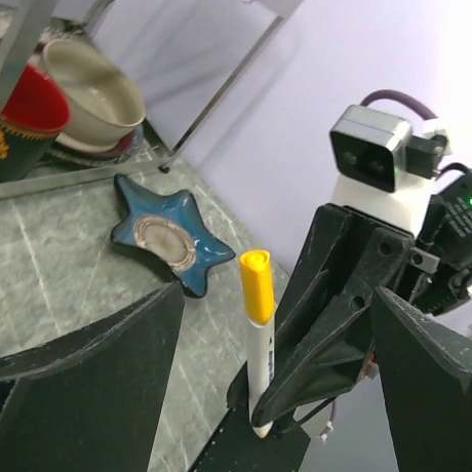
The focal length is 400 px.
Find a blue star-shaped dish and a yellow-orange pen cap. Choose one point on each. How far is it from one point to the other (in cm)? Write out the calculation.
Blue star-shaped dish: at (163, 231), depth ~ 62.6 cm
Yellow-orange pen cap: at (254, 262), depth ~ 15.4 cm
Offset in the image plane ~ 19.0 cm
Depth offset = 62.6 - 15.4 = 47.2 cm
Total distance = sqrt(offset in the image plane**2 + depth offset**2) = sqrt(19.0**2 + 47.2**2) = 50.9 cm
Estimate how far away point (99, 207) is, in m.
0.569
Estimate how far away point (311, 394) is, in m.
0.225
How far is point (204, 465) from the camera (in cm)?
44.6
